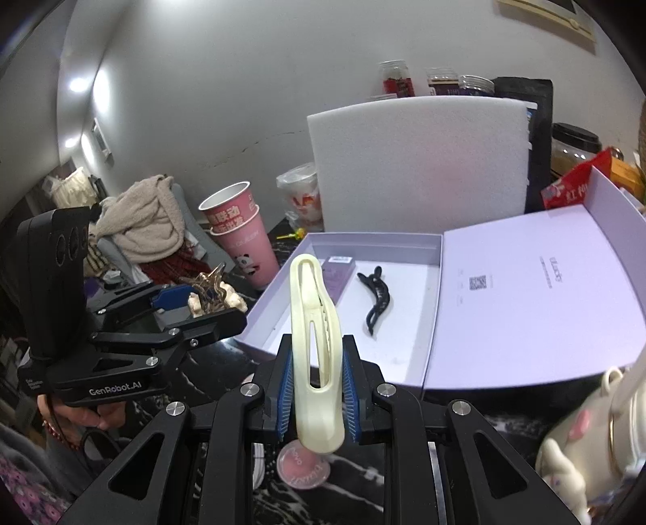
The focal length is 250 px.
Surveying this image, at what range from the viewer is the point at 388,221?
375mm

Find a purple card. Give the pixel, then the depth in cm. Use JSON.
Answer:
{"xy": [341, 275], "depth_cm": 36.9}

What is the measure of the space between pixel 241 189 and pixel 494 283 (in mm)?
370

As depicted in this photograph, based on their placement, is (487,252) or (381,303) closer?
(487,252)

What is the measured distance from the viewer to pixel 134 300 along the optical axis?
158mm

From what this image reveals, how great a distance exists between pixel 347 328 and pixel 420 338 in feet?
0.308

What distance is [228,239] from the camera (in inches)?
13.74

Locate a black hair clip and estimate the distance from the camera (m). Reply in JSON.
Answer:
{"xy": [379, 295], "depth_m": 0.317}

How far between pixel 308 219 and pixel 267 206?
41.2 cm

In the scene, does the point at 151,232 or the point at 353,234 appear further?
the point at 151,232

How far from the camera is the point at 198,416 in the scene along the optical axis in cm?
6.6

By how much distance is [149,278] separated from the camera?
79.0cm

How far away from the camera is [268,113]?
1.919 feet

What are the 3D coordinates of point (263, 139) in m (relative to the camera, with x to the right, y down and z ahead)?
(-0.165, -0.411, 0.658)

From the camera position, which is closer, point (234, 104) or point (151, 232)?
point (234, 104)

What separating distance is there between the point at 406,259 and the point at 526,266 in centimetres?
19.3

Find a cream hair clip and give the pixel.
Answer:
(317, 343)

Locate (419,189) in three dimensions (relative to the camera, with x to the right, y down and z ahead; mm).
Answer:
(141, -120, 311)

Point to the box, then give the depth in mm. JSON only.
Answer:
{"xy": [407, 242], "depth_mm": 343}

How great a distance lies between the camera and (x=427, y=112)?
0.239 m

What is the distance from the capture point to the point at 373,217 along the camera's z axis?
15.34 inches
